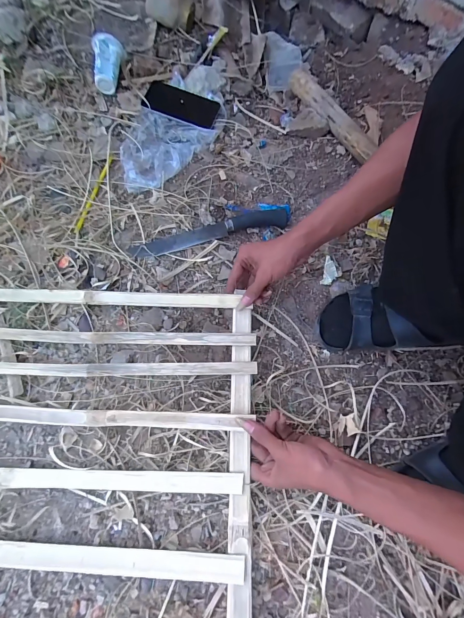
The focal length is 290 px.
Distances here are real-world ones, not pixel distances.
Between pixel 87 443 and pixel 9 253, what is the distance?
35.4 centimetres

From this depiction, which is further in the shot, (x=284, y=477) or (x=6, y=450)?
(x=6, y=450)

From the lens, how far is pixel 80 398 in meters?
0.446

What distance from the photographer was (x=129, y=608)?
364 mm

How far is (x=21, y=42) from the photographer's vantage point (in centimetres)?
67.9

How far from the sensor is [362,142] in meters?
0.569

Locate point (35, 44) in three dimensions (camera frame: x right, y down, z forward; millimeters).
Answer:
(-455, -614, 679)

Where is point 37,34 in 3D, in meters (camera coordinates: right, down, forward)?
(-0.454, -0.640, 0.682)

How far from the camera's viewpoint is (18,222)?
0.541m

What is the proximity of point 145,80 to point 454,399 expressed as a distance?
85.1 cm

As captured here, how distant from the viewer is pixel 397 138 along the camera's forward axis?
342 millimetres

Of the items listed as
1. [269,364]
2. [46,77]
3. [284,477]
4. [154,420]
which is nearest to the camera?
[284,477]

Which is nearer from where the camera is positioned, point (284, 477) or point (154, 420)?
point (284, 477)

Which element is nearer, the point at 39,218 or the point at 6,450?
the point at 6,450

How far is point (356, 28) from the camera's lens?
811mm

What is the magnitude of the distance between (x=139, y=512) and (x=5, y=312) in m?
0.372

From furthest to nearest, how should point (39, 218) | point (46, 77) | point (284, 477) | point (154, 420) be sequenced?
1. point (46, 77)
2. point (39, 218)
3. point (154, 420)
4. point (284, 477)

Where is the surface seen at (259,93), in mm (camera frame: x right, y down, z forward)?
(65, -506, 686)

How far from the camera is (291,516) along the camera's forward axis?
1.311ft

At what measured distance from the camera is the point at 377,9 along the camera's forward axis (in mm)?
752

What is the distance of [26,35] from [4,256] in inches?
22.43

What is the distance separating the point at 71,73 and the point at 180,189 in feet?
1.234

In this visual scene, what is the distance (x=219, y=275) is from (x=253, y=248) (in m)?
0.109
